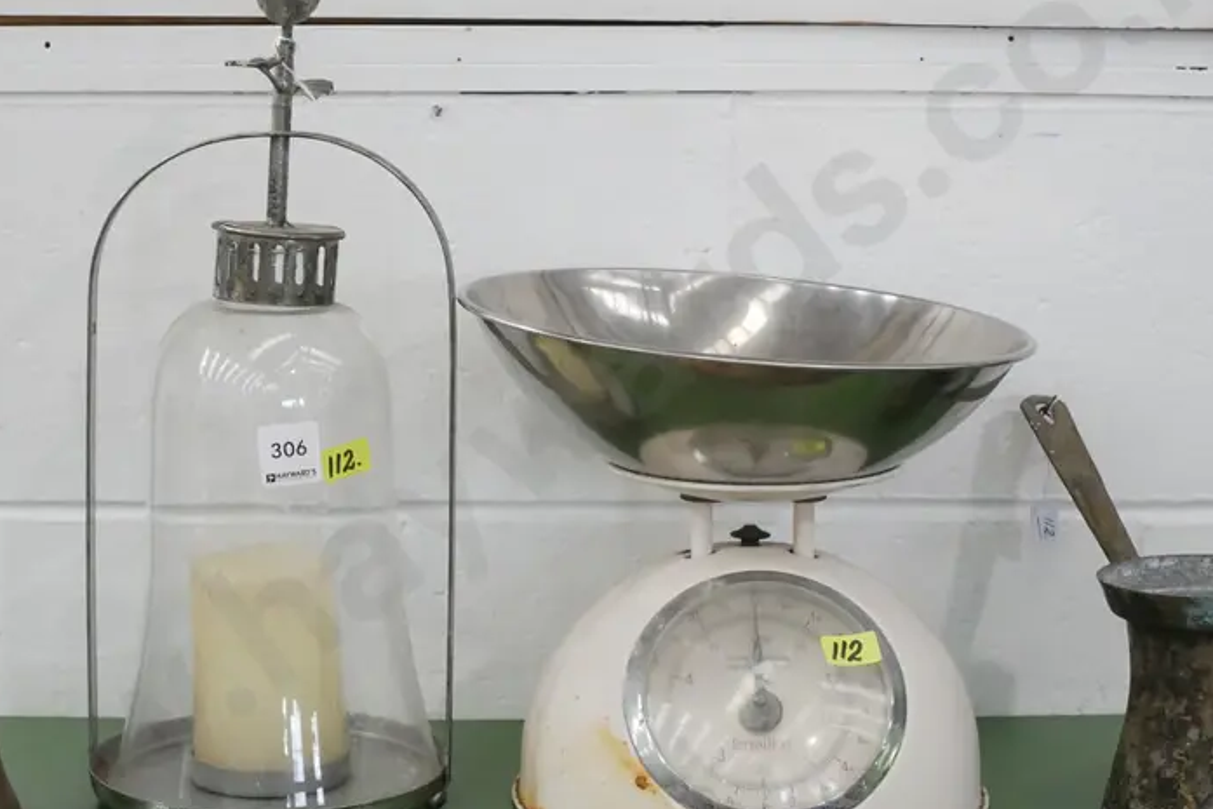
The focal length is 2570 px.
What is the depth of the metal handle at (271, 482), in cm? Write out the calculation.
Opposite edges: (283, 127), (279, 808)
True size ≈ 30.3 cm
Size in the image = √((283 - 279)² + (808 - 127)²) = 681 px
Depth = focal length × true size / size in the image = 2570 × 30.3 / 681 = 114.3 cm
